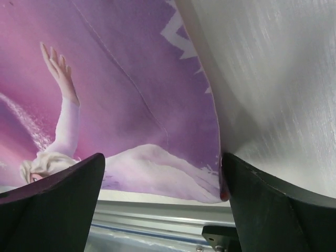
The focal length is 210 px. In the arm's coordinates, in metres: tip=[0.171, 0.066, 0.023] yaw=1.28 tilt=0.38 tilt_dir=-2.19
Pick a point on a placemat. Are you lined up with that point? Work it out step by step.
Placemat: at (115, 89)
Spot straight below the gripper: (168, 145)
Offset right in the image ≈ -0.037 m
Offset up in the image ≈ 0.042 m
Image right, in the arm's axes = (cos(yaw), sin(yaw)) = (cos(1.28), sin(1.28)) = (0.287, 0.958)
Image up, in the arm's axes = (-sin(yaw), cos(yaw)) = (-0.958, 0.287)
Move = offset right * image right + offset up * image up = -0.037 * (0.287, 0.958) + 0.042 * (-0.958, 0.287) = (-0.051, -0.023) m
Goal = tip + move = (0.171, 0.066) + (-0.051, -0.023) = (0.120, 0.043) m
Distance to move = sqrt((-0.051)^2 + (-0.023)^2) = 0.056 m
Lined up (within 0.02 m)? 0.056 >= 0.02, so no
